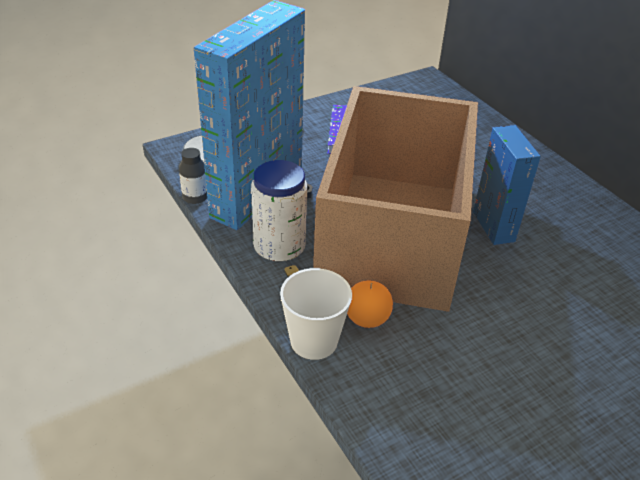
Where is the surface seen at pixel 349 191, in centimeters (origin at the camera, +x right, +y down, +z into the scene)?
(5.1, -8.3, 119.0)

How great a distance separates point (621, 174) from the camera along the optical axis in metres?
1.22

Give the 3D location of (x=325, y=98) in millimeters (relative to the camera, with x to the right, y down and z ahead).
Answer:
(11, -291, 1425)

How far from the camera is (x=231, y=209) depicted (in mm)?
1085

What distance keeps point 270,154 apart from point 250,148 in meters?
0.07

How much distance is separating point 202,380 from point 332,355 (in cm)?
93.4

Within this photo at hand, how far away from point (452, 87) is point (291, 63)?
0.53 meters

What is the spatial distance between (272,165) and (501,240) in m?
0.38

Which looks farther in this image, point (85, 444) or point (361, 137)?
point (85, 444)

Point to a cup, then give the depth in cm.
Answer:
(315, 302), 94.3 cm

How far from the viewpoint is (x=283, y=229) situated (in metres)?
1.01

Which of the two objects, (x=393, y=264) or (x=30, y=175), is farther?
(x=30, y=175)

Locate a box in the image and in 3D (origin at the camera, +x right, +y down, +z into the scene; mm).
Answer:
(505, 184), at (277, -83, 1036)

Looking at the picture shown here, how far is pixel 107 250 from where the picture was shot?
83.87 inches

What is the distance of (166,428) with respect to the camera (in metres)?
1.67

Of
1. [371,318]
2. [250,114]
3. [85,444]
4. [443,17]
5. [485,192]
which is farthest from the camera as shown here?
[443,17]

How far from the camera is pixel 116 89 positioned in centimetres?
285.0

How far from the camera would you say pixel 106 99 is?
278.9 cm

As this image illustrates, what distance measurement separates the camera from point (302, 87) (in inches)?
43.96
